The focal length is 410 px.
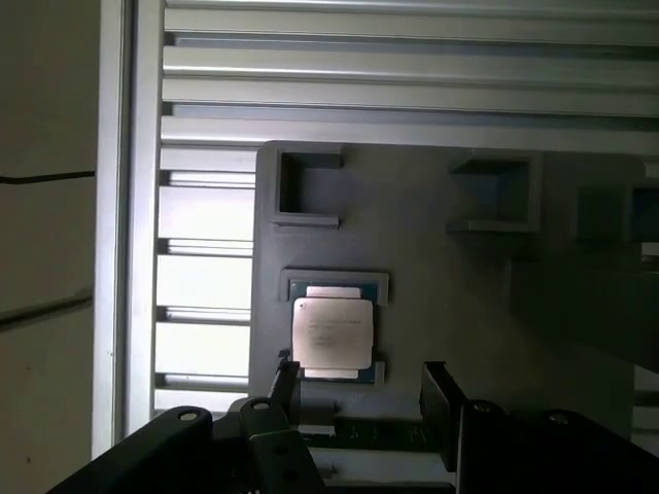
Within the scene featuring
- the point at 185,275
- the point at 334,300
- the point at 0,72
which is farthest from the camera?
the point at 0,72

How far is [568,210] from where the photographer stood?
0.742 feet

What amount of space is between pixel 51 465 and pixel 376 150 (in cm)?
131.8

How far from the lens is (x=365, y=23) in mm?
230

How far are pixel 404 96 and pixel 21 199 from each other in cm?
117.5

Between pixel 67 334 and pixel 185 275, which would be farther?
pixel 67 334

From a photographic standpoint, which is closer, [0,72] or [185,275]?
[185,275]

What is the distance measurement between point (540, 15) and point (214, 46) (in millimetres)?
186

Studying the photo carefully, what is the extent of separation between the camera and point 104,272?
235 millimetres

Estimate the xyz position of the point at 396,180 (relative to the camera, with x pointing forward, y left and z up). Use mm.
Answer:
(227, -37, 40)

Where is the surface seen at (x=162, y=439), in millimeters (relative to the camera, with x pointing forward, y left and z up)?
(91, 38, -43)

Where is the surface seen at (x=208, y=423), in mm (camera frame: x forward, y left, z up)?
(104, 31, -44)

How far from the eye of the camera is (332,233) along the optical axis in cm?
22.7

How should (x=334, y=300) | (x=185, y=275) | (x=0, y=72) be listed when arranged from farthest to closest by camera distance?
1. (x=0, y=72)
2. (x=185, y=275)
3. (x=334, y=300)

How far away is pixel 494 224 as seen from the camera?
18.8 centimetres

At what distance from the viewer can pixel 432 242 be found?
0.23 meters

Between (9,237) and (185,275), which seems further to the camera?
(9,237)

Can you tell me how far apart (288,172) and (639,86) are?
20.5 centimetres

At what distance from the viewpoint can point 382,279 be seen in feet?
0.71

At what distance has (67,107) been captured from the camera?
103.7 centimetres

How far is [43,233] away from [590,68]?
121.6 cm

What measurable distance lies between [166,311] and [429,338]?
0.15 metres

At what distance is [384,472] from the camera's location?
232 millimetres
